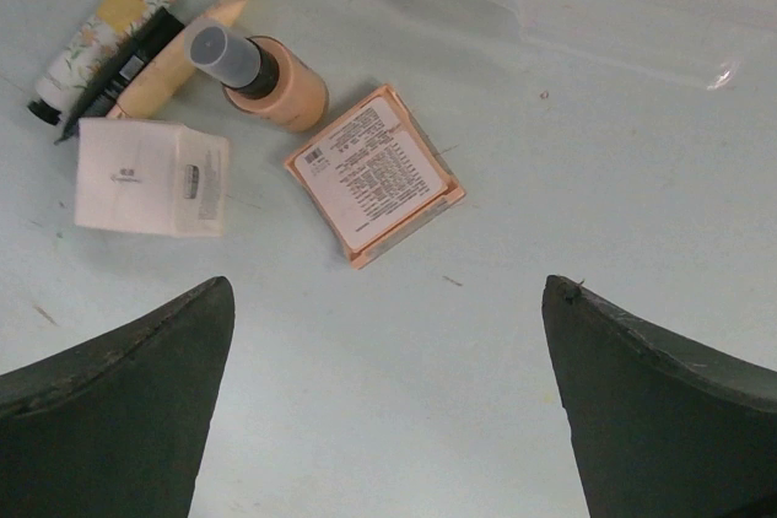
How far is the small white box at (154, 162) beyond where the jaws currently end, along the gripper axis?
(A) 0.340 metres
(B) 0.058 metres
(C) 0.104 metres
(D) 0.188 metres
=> C
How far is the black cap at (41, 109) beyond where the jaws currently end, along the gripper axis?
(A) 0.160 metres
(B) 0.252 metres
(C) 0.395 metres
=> A
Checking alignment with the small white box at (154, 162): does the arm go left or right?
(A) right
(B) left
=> B
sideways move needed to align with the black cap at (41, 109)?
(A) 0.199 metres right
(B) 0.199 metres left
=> B
